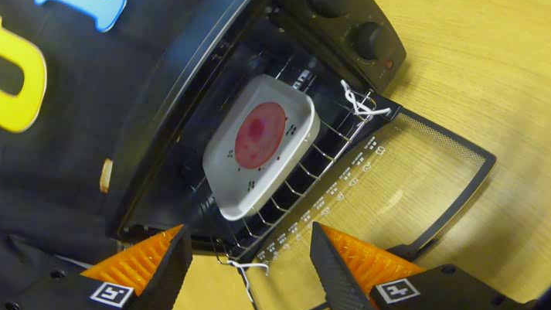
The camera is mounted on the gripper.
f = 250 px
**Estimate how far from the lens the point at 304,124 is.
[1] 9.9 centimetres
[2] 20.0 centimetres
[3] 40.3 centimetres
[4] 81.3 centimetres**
[2]

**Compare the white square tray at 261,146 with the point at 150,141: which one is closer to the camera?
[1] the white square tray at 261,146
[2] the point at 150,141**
[2]

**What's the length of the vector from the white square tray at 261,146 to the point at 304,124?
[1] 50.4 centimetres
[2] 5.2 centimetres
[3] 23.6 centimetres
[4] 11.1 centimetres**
[2]

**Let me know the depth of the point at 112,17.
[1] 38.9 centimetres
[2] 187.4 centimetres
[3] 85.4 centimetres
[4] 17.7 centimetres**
[1]

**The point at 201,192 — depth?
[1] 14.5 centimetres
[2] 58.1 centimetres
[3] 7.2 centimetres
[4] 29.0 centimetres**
[4]

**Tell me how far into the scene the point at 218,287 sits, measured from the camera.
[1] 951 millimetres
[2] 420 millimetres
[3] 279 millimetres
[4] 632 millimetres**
[3]

